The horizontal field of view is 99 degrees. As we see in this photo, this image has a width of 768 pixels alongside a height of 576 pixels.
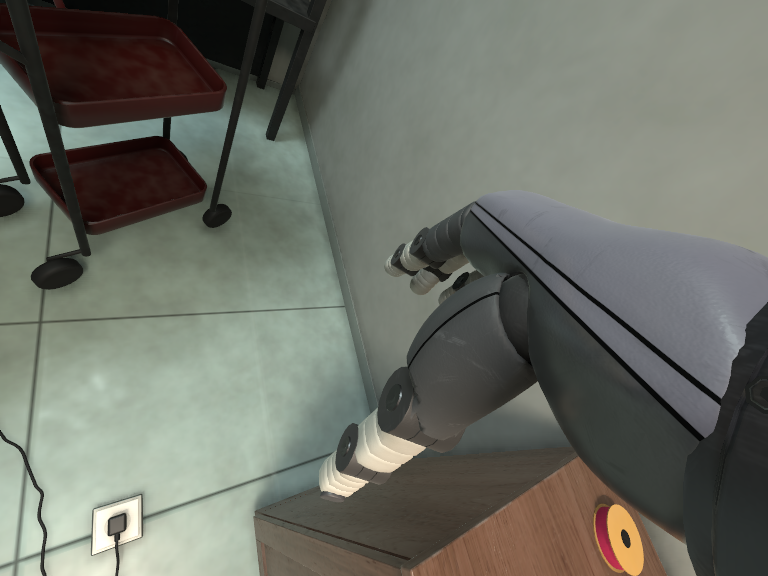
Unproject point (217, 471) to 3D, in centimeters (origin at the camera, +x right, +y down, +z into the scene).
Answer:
(-49.9, 55.0, 98.5)

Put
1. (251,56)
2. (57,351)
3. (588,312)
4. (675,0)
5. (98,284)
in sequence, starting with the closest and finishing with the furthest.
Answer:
(588,312)
(675,0)
(251,56)
(57,351)
(98,284)

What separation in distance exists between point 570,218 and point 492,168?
0.868m

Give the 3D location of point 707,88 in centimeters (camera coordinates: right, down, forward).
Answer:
(52.1, -32.2, 53.0)

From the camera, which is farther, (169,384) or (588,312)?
(169,384)

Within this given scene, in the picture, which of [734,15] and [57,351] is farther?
[57,351]

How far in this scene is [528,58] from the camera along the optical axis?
2.540 ft

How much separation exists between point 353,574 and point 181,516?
2.295ft

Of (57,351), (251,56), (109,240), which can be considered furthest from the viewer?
(109,240)

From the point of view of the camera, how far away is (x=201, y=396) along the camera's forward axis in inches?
41.15

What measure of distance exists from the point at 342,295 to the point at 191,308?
1.971 feet

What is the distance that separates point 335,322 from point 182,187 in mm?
753

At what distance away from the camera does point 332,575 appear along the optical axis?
1.731 feet

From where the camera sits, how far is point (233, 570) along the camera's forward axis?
90.9 centimetres

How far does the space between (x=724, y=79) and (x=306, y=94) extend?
1791 millimetres

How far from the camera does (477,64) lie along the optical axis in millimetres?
892

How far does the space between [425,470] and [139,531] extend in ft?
2.432

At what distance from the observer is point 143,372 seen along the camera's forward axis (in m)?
0.993

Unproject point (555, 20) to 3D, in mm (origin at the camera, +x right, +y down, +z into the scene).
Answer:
(377, -588, 723)

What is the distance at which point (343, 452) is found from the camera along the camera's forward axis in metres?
0.118

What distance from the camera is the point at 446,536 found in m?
0.407

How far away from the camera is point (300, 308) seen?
136.4 cm
